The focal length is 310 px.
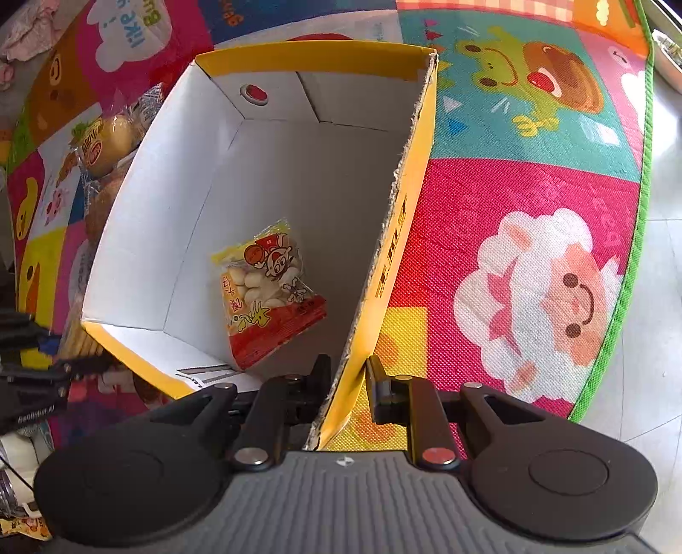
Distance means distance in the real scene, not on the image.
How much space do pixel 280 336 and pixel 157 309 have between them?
89mm

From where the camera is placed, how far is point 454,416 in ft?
0.27

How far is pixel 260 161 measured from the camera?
197 millimetres

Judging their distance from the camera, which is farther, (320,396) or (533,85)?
(533,85)

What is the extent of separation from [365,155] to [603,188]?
183 millimetres

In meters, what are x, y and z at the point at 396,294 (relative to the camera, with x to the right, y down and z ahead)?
(0.031, 0.004, 0.187)

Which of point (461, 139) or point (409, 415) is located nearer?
point (409, 415)

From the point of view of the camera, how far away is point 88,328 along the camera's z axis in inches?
5.14

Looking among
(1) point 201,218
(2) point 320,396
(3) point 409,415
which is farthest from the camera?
(1) point 201,218

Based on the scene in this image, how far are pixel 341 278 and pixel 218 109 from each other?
142mm

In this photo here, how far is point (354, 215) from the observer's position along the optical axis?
7.05 inches

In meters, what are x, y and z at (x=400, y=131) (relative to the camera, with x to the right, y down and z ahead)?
(0.033, -0.093, 0.170)

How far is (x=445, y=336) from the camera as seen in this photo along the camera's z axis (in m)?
0.18

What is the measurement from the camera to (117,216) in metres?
0.14

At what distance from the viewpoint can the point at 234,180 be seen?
0.656ft

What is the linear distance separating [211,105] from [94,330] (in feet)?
0.51

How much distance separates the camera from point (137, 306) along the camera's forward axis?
0.548ft
